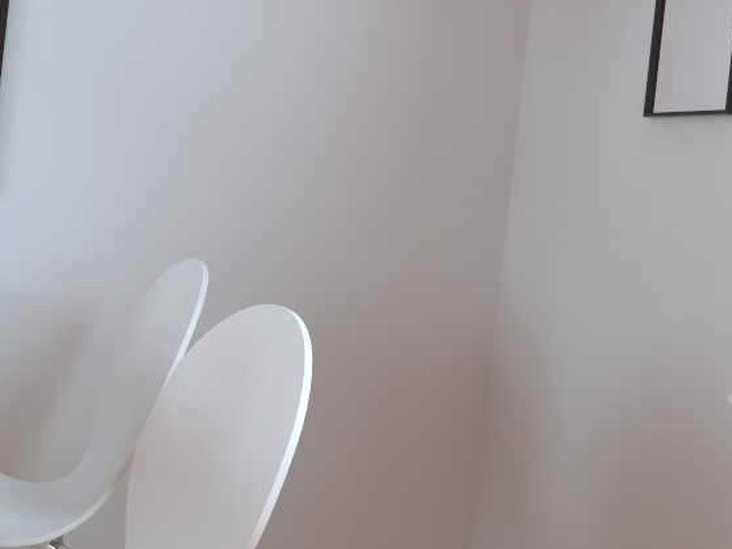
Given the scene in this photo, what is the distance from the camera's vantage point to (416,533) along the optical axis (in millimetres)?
2501

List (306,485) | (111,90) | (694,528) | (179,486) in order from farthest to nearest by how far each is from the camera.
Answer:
1. (306,485)
2. (111,90)
3. (694,528)
4. (179,486)

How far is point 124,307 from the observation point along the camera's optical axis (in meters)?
2.28

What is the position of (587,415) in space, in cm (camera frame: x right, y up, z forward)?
(39, -25, 208)

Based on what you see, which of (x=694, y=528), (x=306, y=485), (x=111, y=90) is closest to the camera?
(x=694, y=528)

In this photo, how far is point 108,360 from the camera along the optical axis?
7.08ft

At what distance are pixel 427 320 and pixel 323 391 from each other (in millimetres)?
262

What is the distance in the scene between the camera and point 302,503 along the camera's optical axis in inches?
95.3

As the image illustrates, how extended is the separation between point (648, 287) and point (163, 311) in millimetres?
823

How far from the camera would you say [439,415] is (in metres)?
2.49

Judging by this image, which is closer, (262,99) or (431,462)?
(262,99)

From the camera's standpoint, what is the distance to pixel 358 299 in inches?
94.8

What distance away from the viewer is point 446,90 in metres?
2.41

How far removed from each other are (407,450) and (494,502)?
0.21 metres

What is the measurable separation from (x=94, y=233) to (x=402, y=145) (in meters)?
0.64

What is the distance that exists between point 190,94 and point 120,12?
20 cm

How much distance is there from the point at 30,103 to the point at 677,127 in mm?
1181

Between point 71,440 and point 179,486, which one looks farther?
point 71,440

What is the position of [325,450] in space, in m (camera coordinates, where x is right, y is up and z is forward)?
(-0.08, -0.36, 2.42)

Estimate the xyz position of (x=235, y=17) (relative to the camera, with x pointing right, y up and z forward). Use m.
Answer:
(-0.26, 0.51, 2.27)

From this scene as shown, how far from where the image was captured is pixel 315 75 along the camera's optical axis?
2.33 meters

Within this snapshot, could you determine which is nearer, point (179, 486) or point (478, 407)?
point (179, 486)

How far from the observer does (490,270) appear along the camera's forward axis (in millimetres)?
2482
